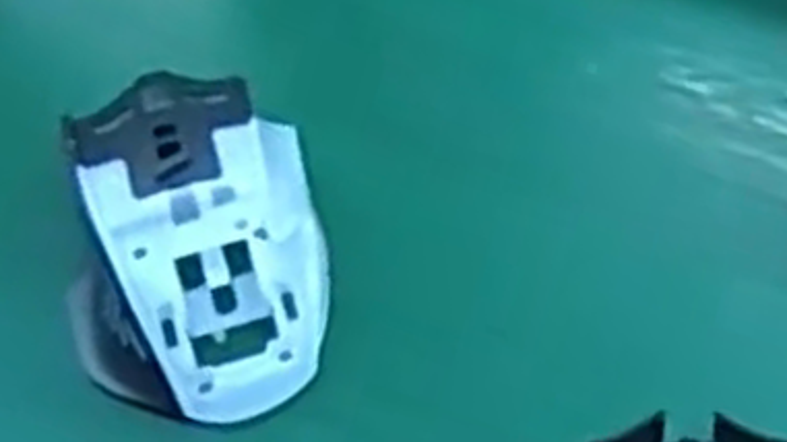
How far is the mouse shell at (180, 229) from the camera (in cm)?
43.0
